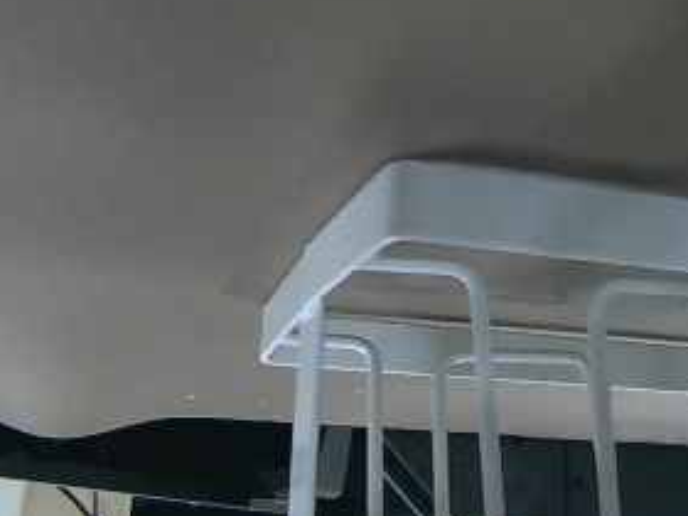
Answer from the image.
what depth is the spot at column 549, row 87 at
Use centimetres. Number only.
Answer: 16.1
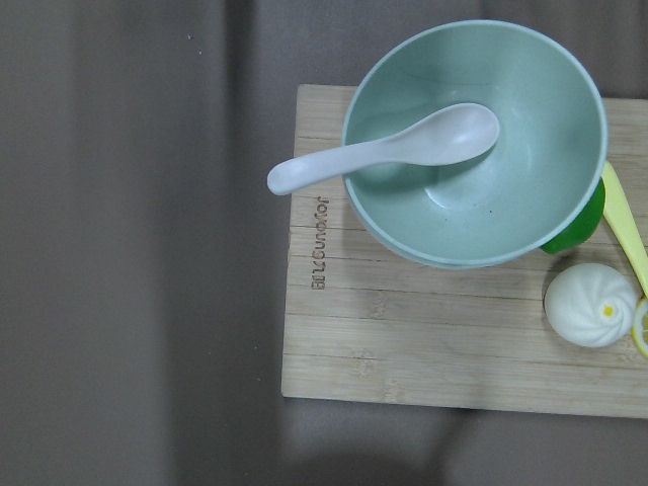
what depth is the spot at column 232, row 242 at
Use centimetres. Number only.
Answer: 36.8
